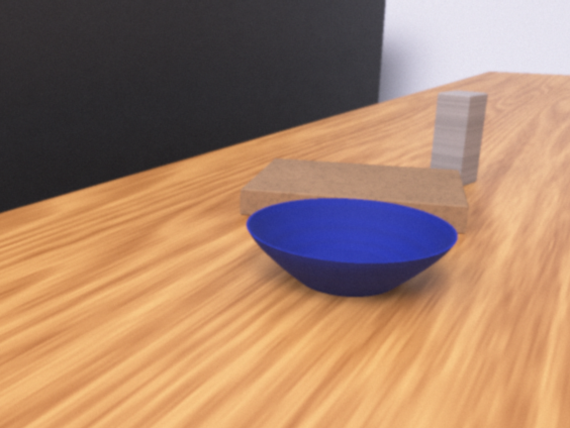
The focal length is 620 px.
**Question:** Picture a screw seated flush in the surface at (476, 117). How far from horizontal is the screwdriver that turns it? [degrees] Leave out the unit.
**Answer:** 0

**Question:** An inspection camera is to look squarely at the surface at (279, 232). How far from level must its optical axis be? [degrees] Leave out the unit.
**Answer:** 44

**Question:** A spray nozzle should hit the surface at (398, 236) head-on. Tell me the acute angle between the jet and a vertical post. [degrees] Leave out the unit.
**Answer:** 45

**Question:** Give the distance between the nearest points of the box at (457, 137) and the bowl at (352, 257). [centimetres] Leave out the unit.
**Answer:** 14.8

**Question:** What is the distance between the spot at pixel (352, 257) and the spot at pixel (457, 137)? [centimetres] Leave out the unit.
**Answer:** 18.1

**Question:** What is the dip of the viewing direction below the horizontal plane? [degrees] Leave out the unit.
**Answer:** 17

